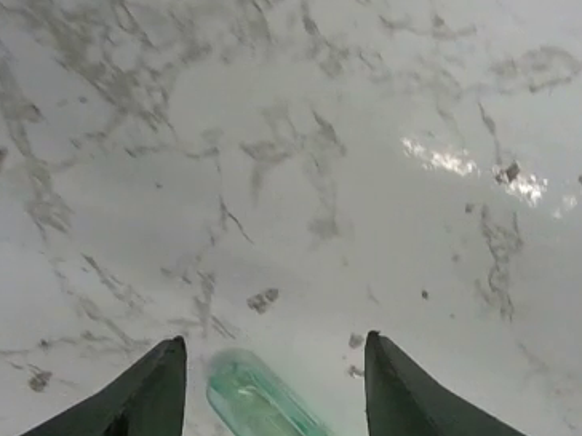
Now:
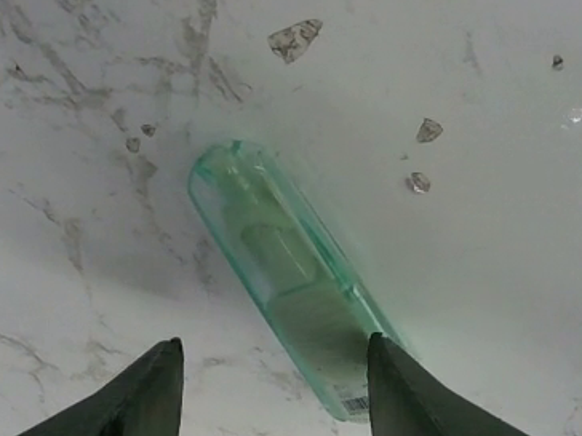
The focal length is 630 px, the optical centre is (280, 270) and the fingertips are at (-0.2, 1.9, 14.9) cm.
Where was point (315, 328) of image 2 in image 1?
out of view
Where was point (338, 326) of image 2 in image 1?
out of view
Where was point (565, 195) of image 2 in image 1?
[451, 366]
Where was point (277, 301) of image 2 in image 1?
out of view
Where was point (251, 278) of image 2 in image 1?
out of view
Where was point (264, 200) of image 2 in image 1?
[258, 399]
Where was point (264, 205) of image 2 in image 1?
[258, 402]
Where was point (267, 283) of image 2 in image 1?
out of view
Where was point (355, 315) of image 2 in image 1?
out of view
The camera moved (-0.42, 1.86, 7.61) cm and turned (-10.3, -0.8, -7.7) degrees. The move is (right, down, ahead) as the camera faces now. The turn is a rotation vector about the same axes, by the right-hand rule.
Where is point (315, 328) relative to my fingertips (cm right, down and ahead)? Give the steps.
Same point in image 1: out of view, so can't triangulate
Depth ≈ 15.1 cm
Right of the camera = (x − centre x) × depth / focal length = (315 − 280) × 15.1 / 630 = 0.8 cm
Down from the camera = (y − centre y) × depth / focal length = (328 − 270) × 15.1 / 630 = 1.4 cm
From the fingertips = (right, down, depth) − fingertips = (0.8, 1.4, 15.1) − (-0.2, 1.9, 14.9) = (1.0, -0.5, 0.2) cm
Would the fingertips close on that exact spot? yes
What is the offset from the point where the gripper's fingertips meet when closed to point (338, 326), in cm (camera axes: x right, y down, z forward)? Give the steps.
Same point in image 1: out of view, so can't triangulate
Depth ≈ 15.2 cm
Right of the camera = (x − centre x) × depth / focal length = (338 − 280) × 15.2 / 630 = 1.4 cm
Down from the camera = (y − centre y) × depth / focal length = (326 − 270) × 15.2 / 630 = 1.4 cm
From the fingertips = (right, down, depth) − fingertips = (1.4, 1.4, 15.2) − (-0.2, 1.9, 14.9) = (1.6, -0.5, 0.3) cm
Would the fingertips close on that exact spot? maybe
